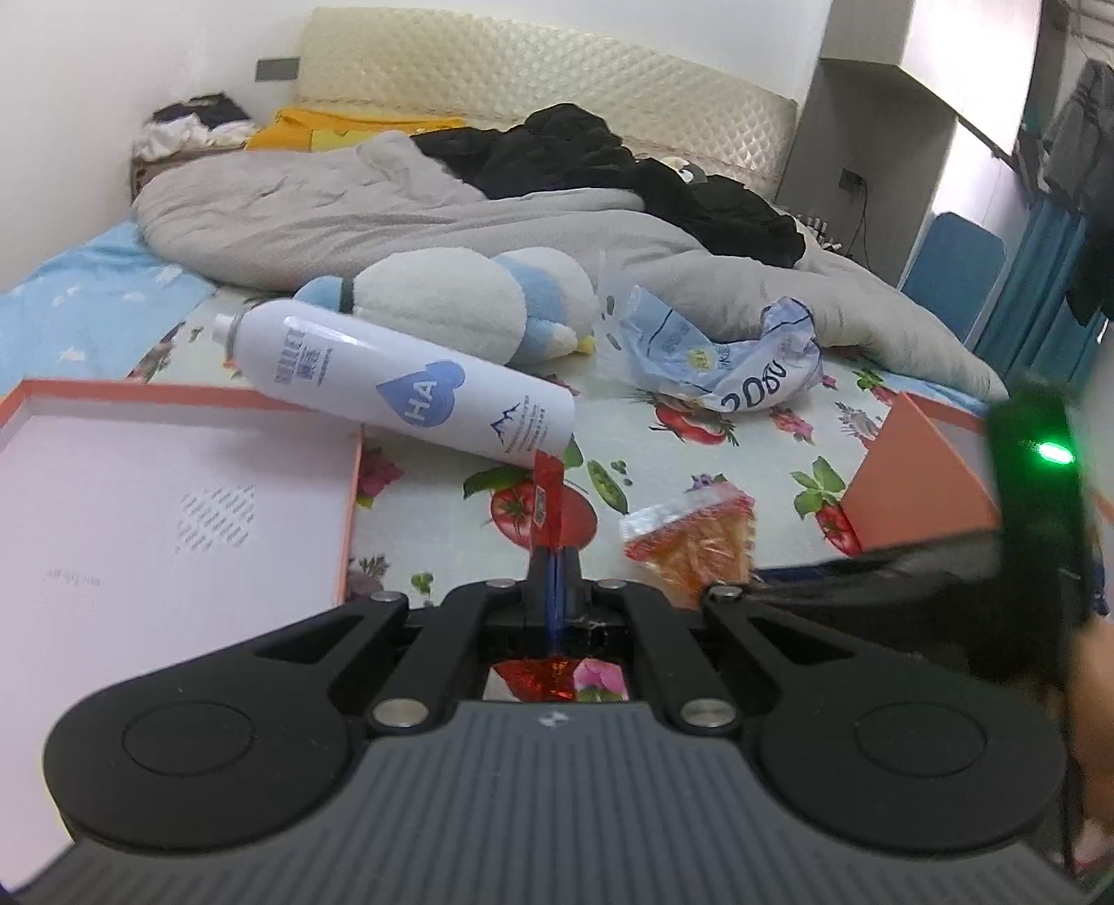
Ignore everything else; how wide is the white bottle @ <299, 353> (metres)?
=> Close to 0.056 metres.
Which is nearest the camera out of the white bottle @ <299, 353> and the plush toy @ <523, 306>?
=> The white bottle is closer to the camera.
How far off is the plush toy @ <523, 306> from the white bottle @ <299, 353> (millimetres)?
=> Around 175 millimetres.
